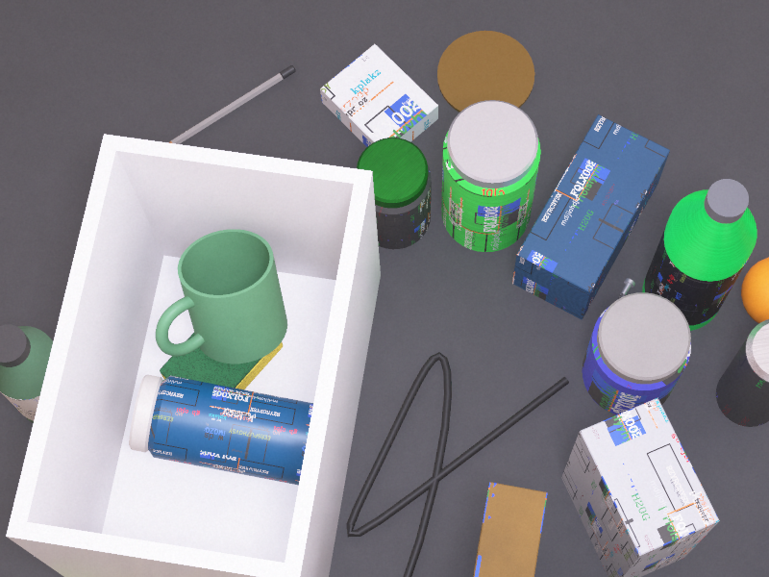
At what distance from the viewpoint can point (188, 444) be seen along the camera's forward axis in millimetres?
1178

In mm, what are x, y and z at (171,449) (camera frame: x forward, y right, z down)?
(1182, -165, 125)

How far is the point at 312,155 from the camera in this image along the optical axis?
1352 millimetres

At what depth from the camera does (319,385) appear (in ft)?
3.45

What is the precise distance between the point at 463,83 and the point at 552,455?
0.35 m

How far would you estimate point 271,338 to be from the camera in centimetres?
121.6

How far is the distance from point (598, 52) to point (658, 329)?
317mm

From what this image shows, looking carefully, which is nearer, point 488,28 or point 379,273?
point 379,273

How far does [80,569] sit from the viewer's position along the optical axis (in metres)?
1.13

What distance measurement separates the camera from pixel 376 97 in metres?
1.34

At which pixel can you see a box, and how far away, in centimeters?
(379, 99), 133.7 centimeters

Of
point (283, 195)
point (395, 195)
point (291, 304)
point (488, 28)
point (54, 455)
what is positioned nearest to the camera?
point (54, 455)

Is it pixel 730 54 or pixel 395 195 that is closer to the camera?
pixel 395 195

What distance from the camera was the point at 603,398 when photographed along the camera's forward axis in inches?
48.84

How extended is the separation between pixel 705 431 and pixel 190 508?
428 mm

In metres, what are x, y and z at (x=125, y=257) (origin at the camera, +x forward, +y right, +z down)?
(1.189, -0.202, -0.024)

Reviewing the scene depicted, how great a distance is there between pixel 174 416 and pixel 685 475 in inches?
15.28

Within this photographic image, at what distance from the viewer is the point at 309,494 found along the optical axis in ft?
3.37
